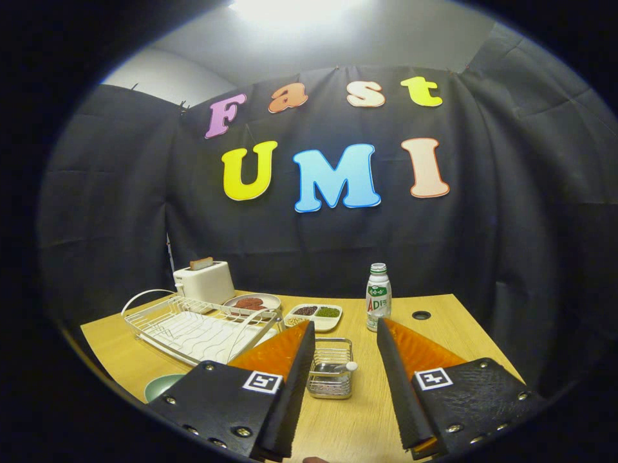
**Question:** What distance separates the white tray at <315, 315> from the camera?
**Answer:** 56.0 cm or so.

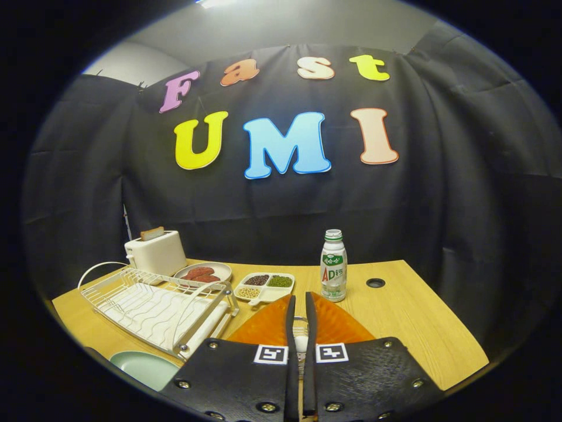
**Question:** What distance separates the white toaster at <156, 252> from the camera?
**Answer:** 51.5 cm or so.

